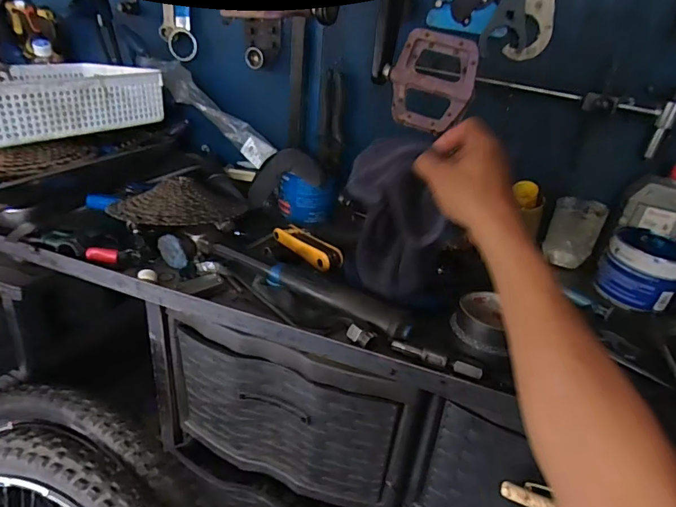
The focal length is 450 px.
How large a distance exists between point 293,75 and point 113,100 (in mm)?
297

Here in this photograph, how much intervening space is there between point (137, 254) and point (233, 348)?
188 millimetres

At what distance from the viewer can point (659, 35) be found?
2.019 ft

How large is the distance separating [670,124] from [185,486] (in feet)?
2.796

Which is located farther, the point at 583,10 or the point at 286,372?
the point at 583,10

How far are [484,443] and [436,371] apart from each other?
12.5 centimetres

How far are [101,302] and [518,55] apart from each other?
86.6 cm

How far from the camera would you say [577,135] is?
69.3cm

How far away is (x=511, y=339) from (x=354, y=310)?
0.190 m

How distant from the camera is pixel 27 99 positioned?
61.1 cm

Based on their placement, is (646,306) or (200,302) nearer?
(200,302)

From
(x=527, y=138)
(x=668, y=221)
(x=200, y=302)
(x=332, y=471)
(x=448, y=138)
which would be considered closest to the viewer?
(x=448, y=138)

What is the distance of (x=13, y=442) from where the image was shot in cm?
62.3

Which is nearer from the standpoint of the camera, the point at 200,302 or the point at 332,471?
the point at 200,302

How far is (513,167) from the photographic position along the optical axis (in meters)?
0.749

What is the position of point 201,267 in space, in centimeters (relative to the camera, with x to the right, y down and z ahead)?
(-17.6, 1.9, 58.4)

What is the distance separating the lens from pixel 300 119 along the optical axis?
32.42 inches

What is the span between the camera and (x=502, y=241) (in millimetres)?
380

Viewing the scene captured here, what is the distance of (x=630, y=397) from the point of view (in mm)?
309

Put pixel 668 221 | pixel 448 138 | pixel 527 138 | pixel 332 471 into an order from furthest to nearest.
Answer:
pixel 527 138, pixel 668 221, pixel 332 471, pixel 448 138

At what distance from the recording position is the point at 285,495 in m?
0.639

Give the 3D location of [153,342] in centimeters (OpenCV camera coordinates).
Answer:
(-25.0, 12.1, 61.3)

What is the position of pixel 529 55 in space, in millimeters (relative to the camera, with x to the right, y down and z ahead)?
(284, -295, 672)
